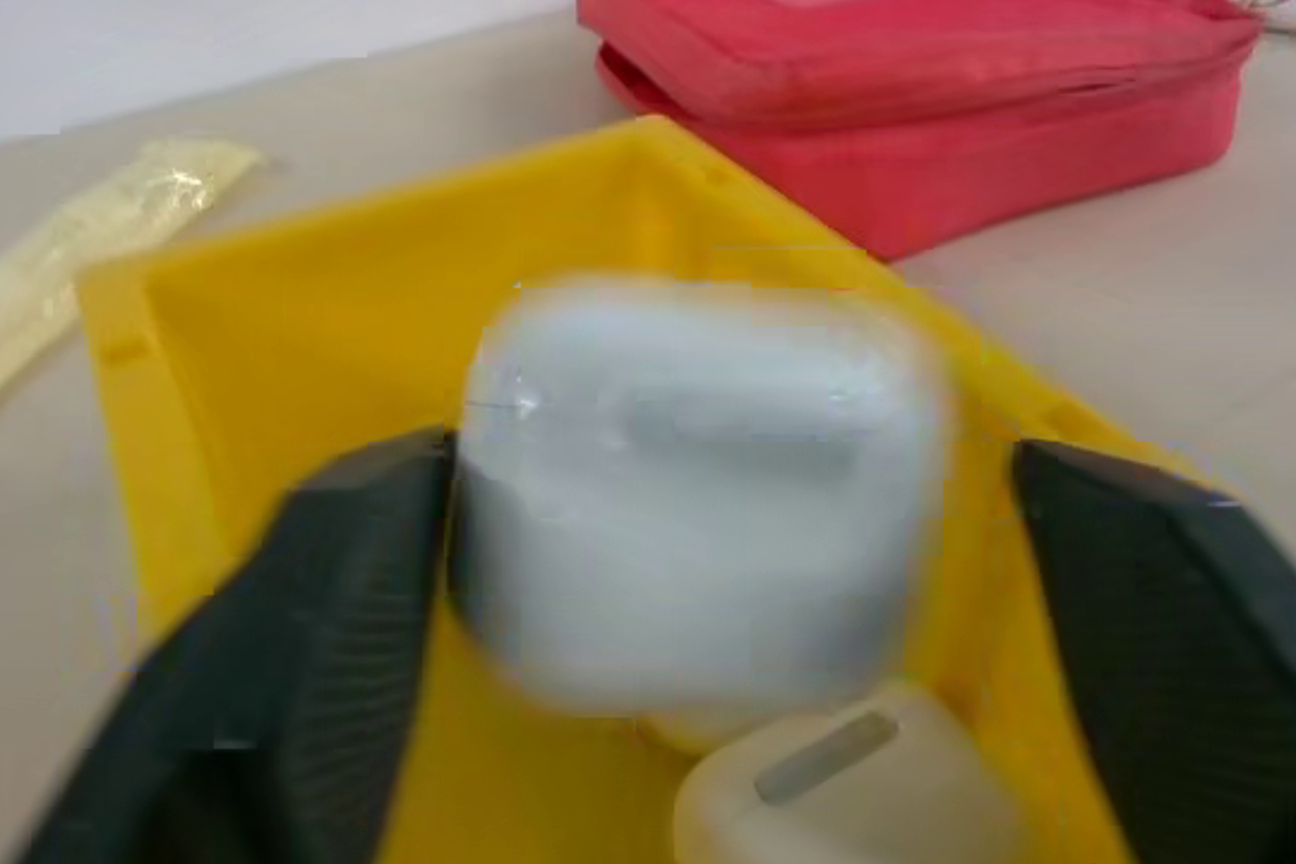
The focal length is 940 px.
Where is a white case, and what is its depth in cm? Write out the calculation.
Position in the image: (699, 488)
Opposite edges: (456, 489), (927, 524)
Span in pixels = √((927 − 456)² + (524 − 489)²) = 472 px
Physical span ≈ 4.6 cm
Distance from the camera = focal length × physical span ÷ span in pixels = 940 × 4.6 ÷ 472 = 9.2 cm
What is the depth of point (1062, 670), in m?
0.09
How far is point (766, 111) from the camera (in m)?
0.29
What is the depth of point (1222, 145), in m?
0.37
